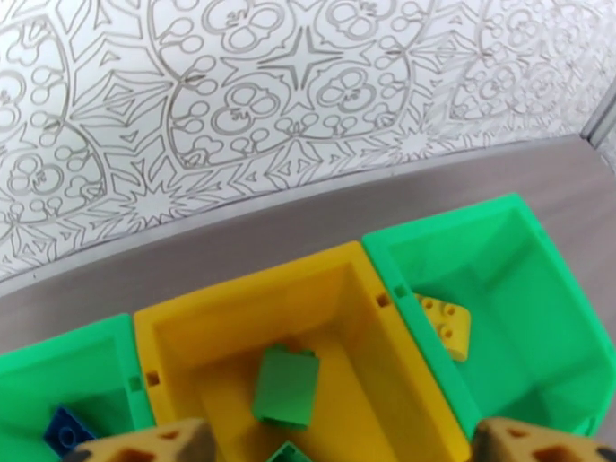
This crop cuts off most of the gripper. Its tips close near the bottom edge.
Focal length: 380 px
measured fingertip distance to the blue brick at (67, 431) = 188 mm
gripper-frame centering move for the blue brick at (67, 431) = left: 164 mm and down: 82 mm
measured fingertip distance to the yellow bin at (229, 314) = 107 mm
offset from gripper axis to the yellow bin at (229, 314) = left: 54 mm and down: 22 mm
